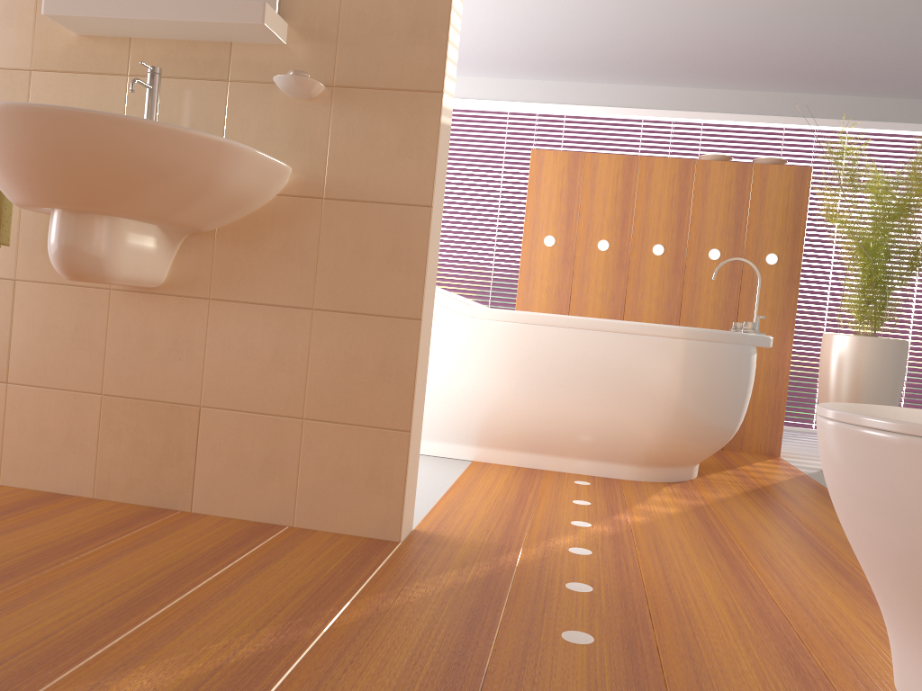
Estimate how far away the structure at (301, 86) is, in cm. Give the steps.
Endpoints: (273, 80), (324, 88)
Actual size ≈ 12.2 cm
Apparent size = sqrt((324 - 273)^2 + (88 - 80)^2) = 52 px
Focal length ≈ 800 px
Distance = focal length * actual size / apparent size = 800 * 12.2 / 52 = 187.7 cm
